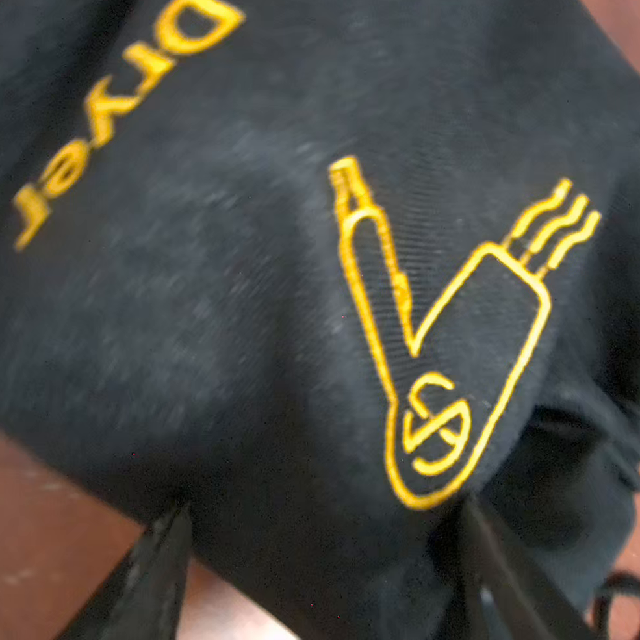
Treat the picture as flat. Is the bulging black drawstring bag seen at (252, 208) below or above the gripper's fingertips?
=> above
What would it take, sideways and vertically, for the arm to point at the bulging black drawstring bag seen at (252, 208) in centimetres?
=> 1.6 cm left / 5.6 cm up
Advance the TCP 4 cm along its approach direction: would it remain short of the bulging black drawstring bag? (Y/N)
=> N
